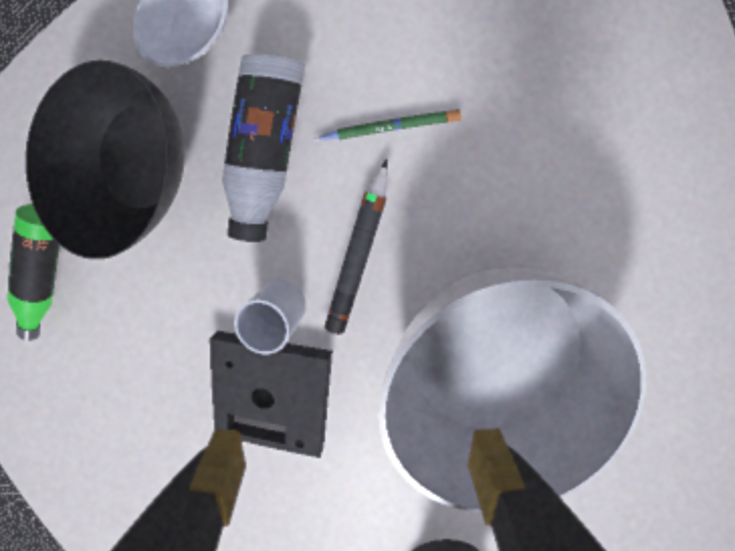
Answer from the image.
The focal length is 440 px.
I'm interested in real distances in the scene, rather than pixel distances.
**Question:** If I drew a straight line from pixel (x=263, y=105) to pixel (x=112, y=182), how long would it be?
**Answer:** 17.8 cm.

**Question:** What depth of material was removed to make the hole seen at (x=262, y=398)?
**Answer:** 1.2 cm.

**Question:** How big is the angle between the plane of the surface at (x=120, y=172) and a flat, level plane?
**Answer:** 0°.

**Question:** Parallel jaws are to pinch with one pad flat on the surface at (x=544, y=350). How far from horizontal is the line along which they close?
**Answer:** 90°.

